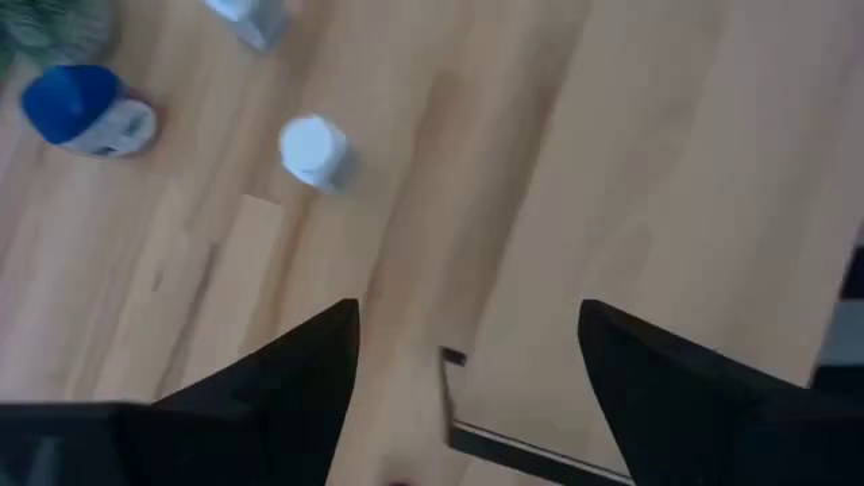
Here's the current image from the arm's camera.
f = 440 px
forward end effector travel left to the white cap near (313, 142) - 23 centimeters
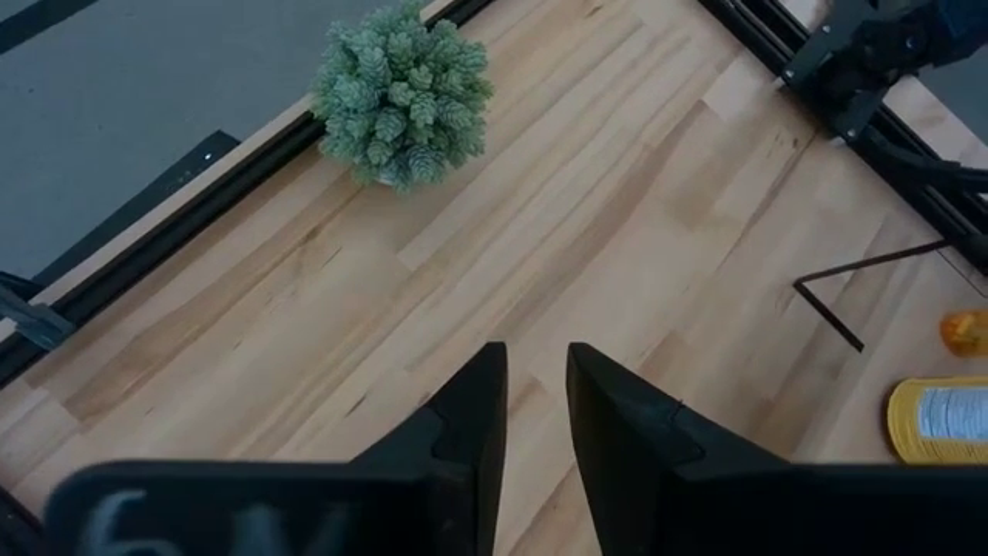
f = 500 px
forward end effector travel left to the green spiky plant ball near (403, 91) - 29 centimeters
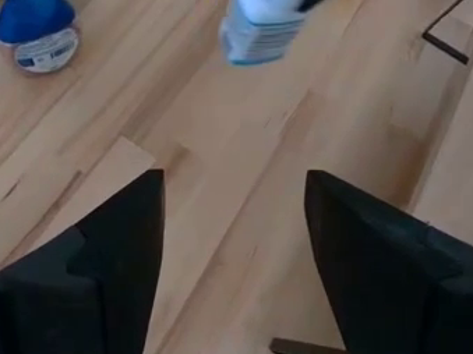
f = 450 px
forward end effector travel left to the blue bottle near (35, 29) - 29 centimeters
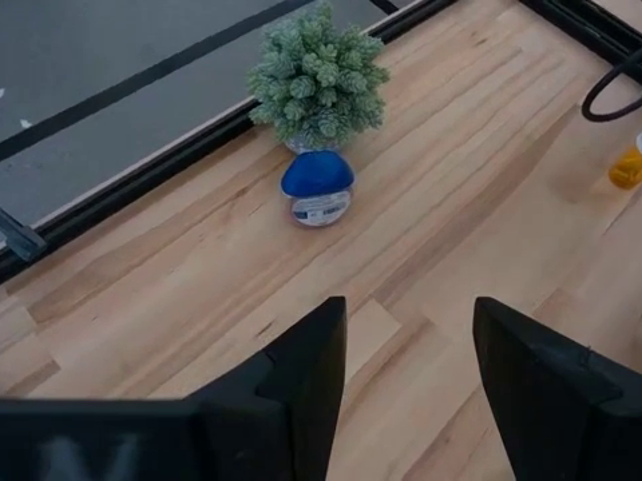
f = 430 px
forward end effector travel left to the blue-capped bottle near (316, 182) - 30 centimeters
